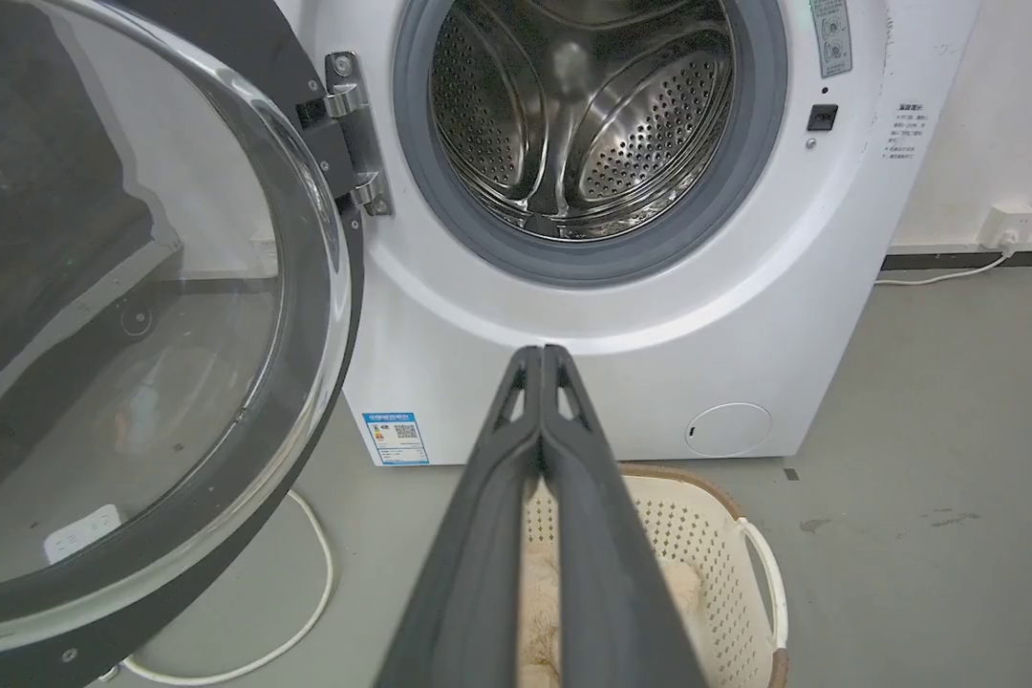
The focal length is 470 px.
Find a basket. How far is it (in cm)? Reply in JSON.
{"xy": [699, 531], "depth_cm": 50.7}
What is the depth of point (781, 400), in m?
0.585
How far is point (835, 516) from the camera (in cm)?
61.3
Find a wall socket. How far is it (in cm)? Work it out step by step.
Position in the image: (1010, 218)
Endpoints: (997, 248), (1020, 202)
Size in the image = √((1020 - 997)² + (248 - 202)²) = 51 px
Actual size ≈ 10.7 cm
Distance = focal length × actual size / size in the image = 470 × 10.7 / 51 = 98.6 cm
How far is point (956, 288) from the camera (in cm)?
101.0
